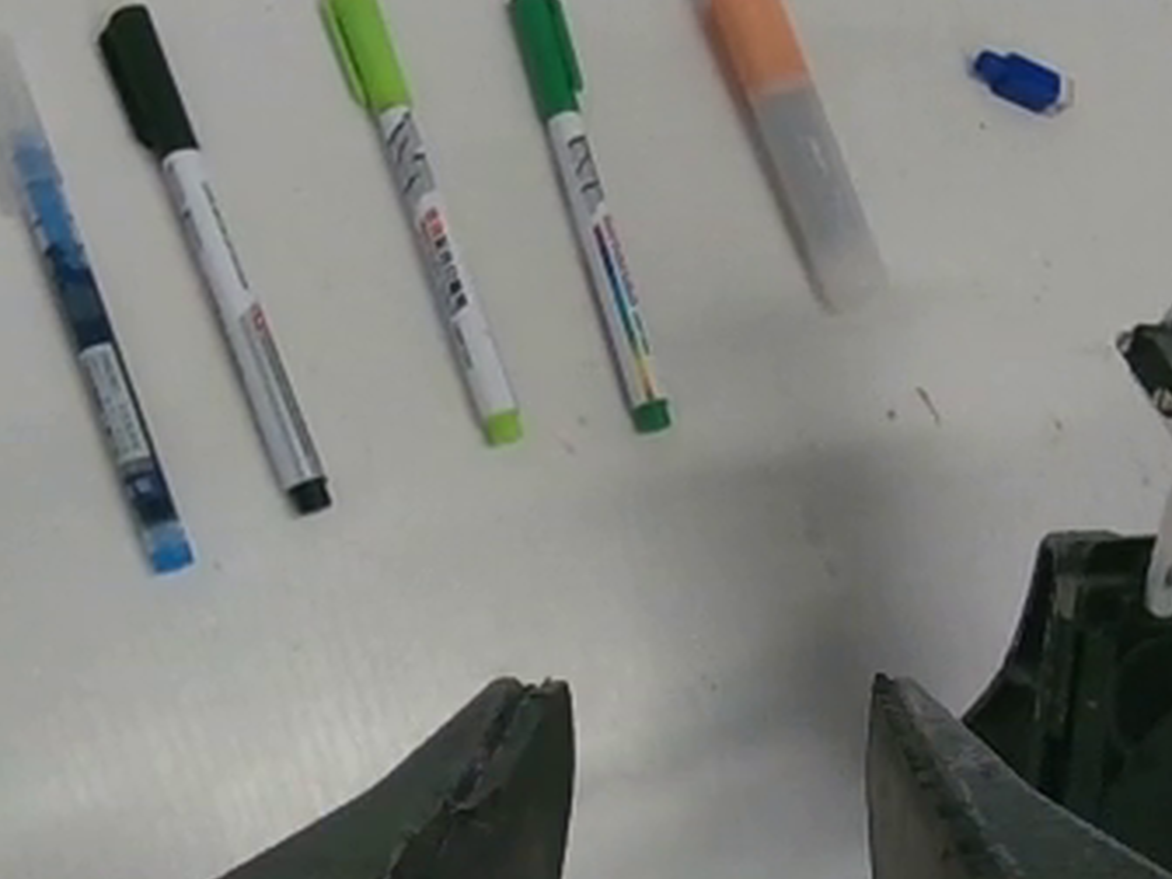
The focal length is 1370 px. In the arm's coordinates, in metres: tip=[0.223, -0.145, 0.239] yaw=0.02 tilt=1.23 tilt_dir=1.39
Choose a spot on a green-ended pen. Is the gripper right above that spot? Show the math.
Green-ended pen: at (538, 19)
Going straight down, the gripper lands at: (296, 848)
Gap right in the image ≈ 0.045 m
Gap up in the image ≈ 0.245 m
Image right, in the arm's axes = (cos(yaw), sin(yaw)) = (cos(0.02), sin(0.02)) = (1.000, 0.020)
Image up, in the arm's axes = (-sin(yaw), cos(yaw)) = (-0.020, 1.000)
Move = gap right * image right + gap up * image up = 0.045 * (1.000, 0.020) + 0.245 * (-0.020, 1.000) = (0.040, 0.246) m
New position = tip + move = (0.223, -0.145) + (0.040, 0.246) = (0.263, 0.101) m
Distance to move = sqrt(0.040^2 + 0.246^2) = 0.249 m
Lined up (within 0.02 m)? 0.249 >= 0.02, so no
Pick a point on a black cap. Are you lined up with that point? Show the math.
Black cap: at (158, 116)
Going straight down, the gripper lands at: (296, 848)
Gap right in the image ≈ -0.055 m
Gap up in the image ≈ 0.181 m
Image right, in the arm's axes = (cos(yaw), sin(yaw)) = (cos(0.02), sin(0.02)) = (1.000, 0.020)
Image up, in the arm's axes = (-sin(yaw), cos(yaw)) = (-0.020, 1.000)
Move = gap right * image right + gap up * image up = -0.055 * (1.000, 0.020) + 0.181 * (-0.020, 1.000) = (-0.059, 0.180) m
New position = tip + move = (0.223, -0.145) + (-0.059, 0.180) = (0.164, 0.035) m
Distance to move = sqrt((-0.059)^2 + 0.180^2) = 0.189 m
Lined up (within 0.02 m)? 0.189 >= 0.02, so no
